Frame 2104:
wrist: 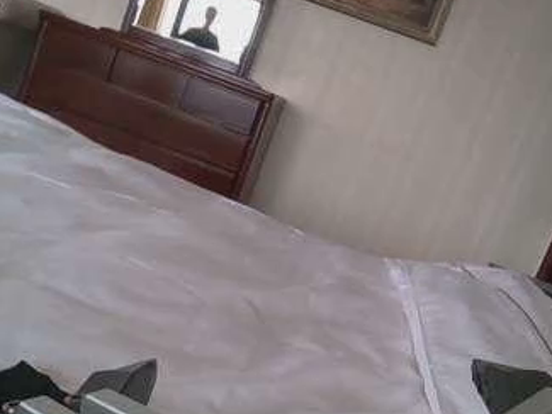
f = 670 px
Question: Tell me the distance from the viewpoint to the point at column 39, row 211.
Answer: ~3.0 feet

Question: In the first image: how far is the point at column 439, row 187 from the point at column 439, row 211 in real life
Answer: ~0.4 feet

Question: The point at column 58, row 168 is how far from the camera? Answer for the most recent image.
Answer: ~3.8 feet

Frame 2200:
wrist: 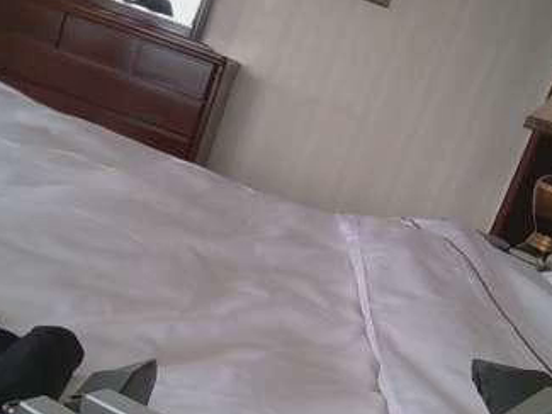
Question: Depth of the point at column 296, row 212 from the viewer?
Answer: ~4.8 feet

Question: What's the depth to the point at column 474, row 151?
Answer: ~11.5 feet

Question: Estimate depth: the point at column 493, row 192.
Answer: ~11.6 feet

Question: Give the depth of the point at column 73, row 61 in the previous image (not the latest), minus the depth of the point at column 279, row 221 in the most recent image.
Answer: 6.0 feet

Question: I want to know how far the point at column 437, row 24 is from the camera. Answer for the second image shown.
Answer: ~11.2 feet

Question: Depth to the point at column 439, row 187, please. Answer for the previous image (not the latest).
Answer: ~11.4 feet

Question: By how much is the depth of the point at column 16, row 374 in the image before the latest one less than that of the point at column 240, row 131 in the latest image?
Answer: 10.0 feet

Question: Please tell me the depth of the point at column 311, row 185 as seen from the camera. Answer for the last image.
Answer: ~11.7 feet

